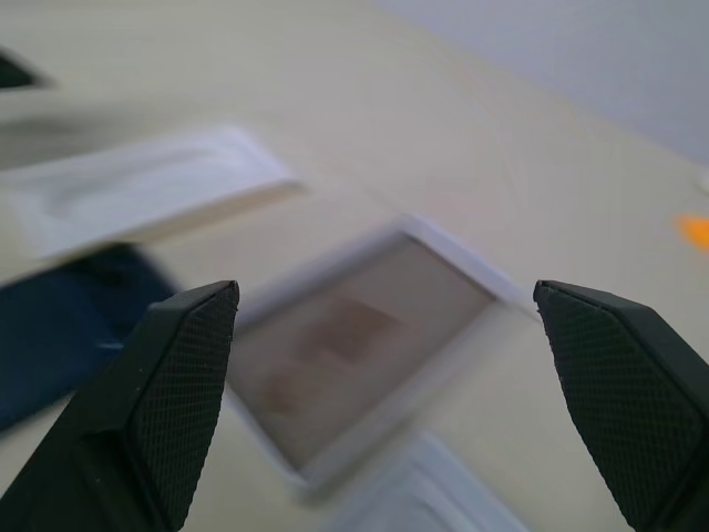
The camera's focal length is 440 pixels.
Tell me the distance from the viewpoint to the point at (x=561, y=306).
Somewhere near 9.1 cm.
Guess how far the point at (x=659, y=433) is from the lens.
Roughly 6.3 cm.
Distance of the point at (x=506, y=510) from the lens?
I'd estimate 17.2 cm.
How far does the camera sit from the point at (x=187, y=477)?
It's roughly 7.1 cm from the lens.
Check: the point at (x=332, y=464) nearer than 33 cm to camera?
Yes.
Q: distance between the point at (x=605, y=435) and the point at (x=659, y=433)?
It comes to 1.4 cm.
